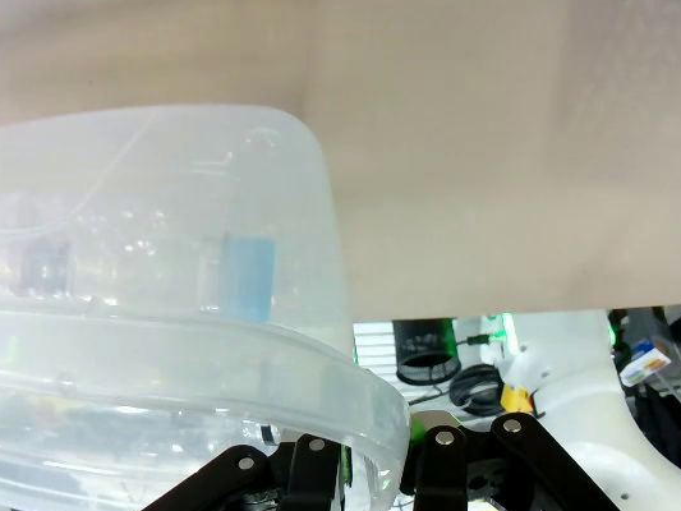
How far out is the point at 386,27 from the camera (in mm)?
200

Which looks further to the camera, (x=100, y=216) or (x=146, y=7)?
(x=100, y=216)

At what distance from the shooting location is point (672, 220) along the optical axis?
290 millimetres

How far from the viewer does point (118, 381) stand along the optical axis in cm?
7.8

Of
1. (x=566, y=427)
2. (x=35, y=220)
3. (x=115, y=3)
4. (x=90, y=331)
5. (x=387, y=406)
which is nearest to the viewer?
(x=90, y=331)

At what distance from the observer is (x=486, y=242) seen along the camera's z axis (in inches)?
12.14

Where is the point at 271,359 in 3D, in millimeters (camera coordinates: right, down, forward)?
(-13, 20, 87)

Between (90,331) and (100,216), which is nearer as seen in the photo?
(90,331)

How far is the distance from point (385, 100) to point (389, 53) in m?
0.027

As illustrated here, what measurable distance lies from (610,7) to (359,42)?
0.130 m

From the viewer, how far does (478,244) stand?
0.310 meters

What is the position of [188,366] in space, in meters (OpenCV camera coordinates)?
(-0.028, 0.020, 0.081)

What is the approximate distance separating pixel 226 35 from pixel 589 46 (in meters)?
0.182

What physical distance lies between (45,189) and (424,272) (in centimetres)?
25.5

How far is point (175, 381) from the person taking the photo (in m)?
0.079

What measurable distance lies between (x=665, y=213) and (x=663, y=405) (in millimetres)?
2217

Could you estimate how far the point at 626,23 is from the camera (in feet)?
0.615

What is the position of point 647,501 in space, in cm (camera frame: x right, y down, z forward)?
(29.8, 23.3, 33.3)

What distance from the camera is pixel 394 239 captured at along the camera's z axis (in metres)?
0.305

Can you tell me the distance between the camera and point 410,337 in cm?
53.3

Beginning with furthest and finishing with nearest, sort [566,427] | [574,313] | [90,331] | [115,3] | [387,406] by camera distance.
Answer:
[574,313]
[566,427]
[115,3]
[387,406]
[90,331]

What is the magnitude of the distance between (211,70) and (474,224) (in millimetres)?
186

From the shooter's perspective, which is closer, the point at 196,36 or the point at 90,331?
the point at 90,331
